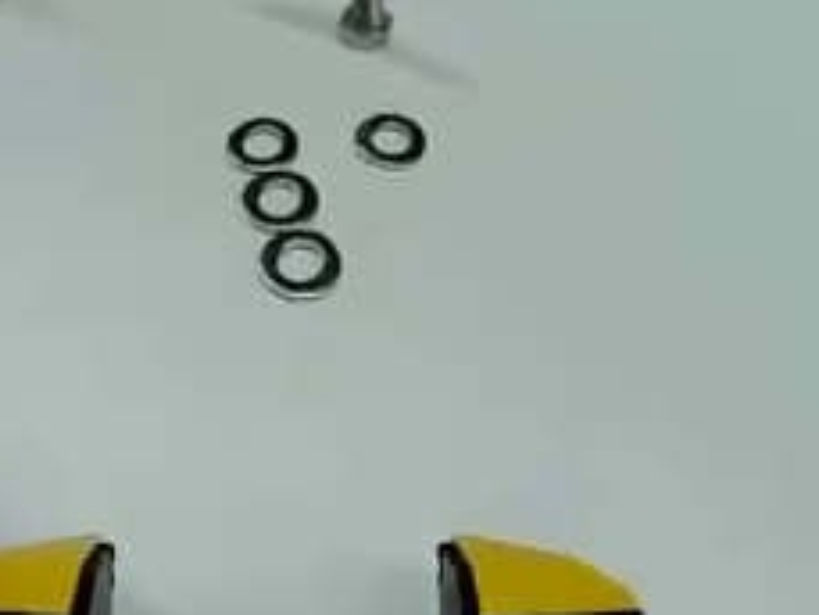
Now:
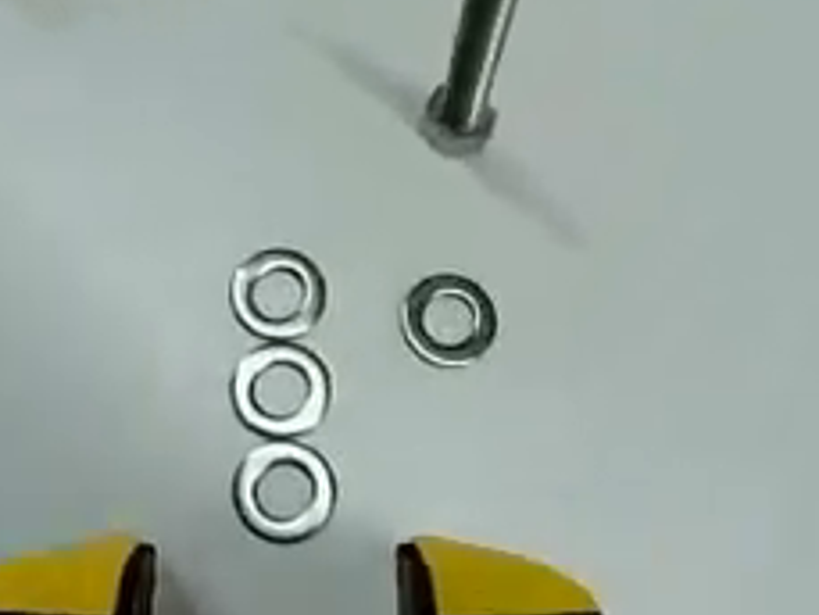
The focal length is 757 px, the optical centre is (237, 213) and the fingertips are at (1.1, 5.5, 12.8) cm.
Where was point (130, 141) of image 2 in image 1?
[125, 79]
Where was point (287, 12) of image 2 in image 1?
out of view
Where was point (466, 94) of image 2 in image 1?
[368, 1]
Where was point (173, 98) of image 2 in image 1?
[151, 50]
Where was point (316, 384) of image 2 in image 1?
[302, 193]
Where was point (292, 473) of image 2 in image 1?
[301, 251]
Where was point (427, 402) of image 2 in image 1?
[388, 195]
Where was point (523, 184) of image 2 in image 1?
[426, 59]
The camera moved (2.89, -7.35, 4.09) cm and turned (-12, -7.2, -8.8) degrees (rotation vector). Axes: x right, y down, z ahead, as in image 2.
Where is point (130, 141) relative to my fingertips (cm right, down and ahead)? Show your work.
Same point in image 1: (125, 79)
Lens distortion: small
Corrected for the turn = (125, 79) rotated by (12, 7.2, 8.8) degrees = (252, -100)
Parallax in y = -100 - 141 = -241 px
Pixels from centre = -100 - 213 = -313 px
Depth = (focal length · move down - pixels from centre · move ahead) / parallax = (757 · (-7.35) - (-313) · 4.09) / (-241) = (-5563.95 - (-1280.17)) / (-241) = -4283.78 / (-241) = 17.8 cm
Right of the camera = (x - centre x) · depth / focal length = (130 - 237) · 17.8 / 757 = -2.5 cm
Down from the camera = (y - centre y) · depth / focal length = (141 - 213) · 17.8 / 757 = -1.7 cm
From the fingertips = (right, down, depth) - fingertips = (-2.5, -1.7, 17.8) - (1.1, 5.5, 12.8) = (-3.6, -7.2, 5.0) cm
Between the fingers? no
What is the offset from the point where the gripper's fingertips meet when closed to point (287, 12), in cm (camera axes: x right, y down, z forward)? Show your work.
Same point in image 1: out of view, so can't triangulate
Depth by eye ≈ 18.7 cm
Right of the camera = (x - centre x) · depth / focal length = (287 - 237) · 18.7 / 757 = 1.2 cm
Down from the camera = (y - centre y) · depth / focal length = (12 - 213) · 18.7 / 757 = -5.0 cm
From the fingertips = (right, down, depth) - fingertips = (1.2, -5.0, 18.7) - (1.1, 5.5, 12.8) = (0.1, -10.5, 5.9) cm
Between the fingers? no
